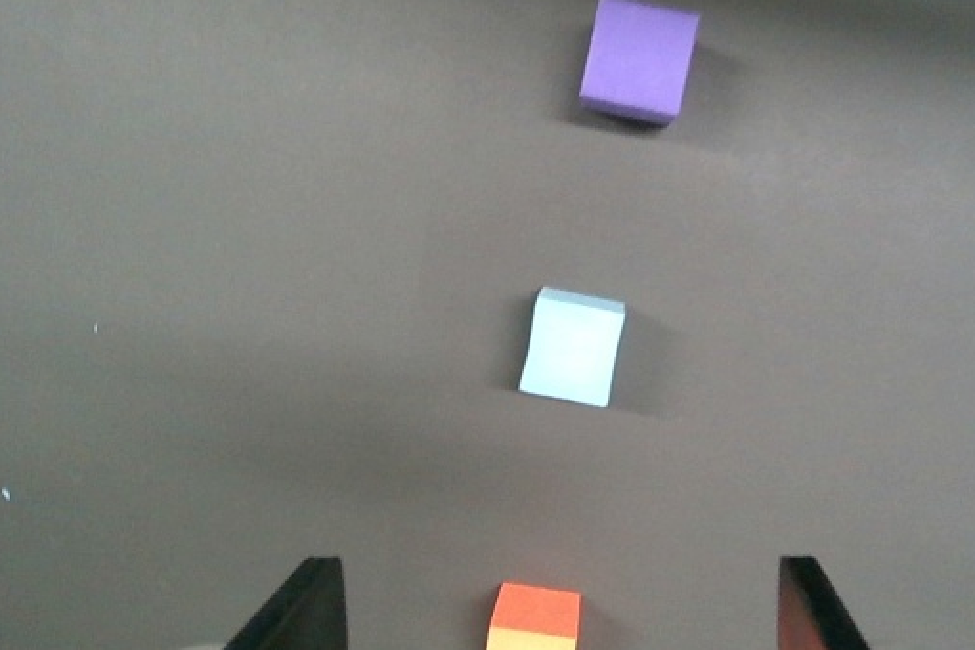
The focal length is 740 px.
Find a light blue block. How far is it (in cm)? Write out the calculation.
Pixel: (576, 327)
Opposite edges: (563, 398), (583, 294)
Size in pixels = √((583 - 563)² + (398 - 294)²) = 106 px
Actual size ≈ 6.8 cm
Distance = focal length · actual size / size in pixels = 740 · 6.8 / 106 = 47.5 cm
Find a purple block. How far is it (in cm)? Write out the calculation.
Pixel: (639, 56)
Opposite edges: (627, 115), (649, 7)
Size in pixels = √((649 - 627)² + (115 - 7)²) = 110 px
Actual size ≈ 6.5 cm
Distance = focal length · actual size / size in pixels = 740 · 6.5 / 110 = 43.7 cm
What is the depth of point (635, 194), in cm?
51.7
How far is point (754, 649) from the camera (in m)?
0.567
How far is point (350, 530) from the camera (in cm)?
56.0
